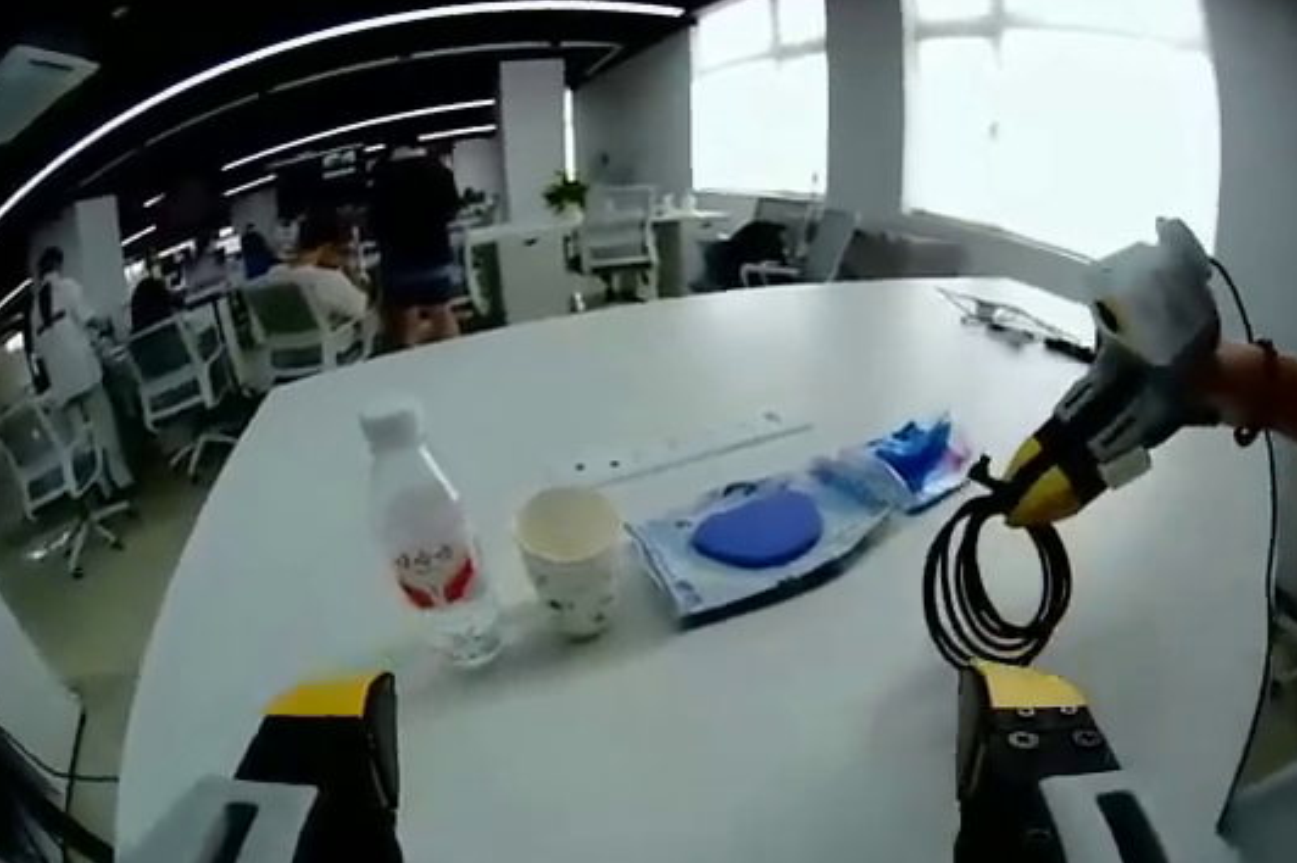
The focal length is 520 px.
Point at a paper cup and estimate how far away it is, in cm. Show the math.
Pixel: (569, 525)
Edge pixels: (568, 488), (568, 635)
Apparent size = 635 - 488 = 147 px
Physical size ≈ 9.5 cm
Depth = focal length × physical size / apparent size = 520 × 9.5 / 147 = 33.6 cm
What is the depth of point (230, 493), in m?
0.483
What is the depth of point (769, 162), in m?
3.311
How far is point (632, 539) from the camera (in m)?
0.401
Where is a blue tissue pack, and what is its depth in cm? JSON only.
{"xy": [752, 544], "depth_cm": 37.9}
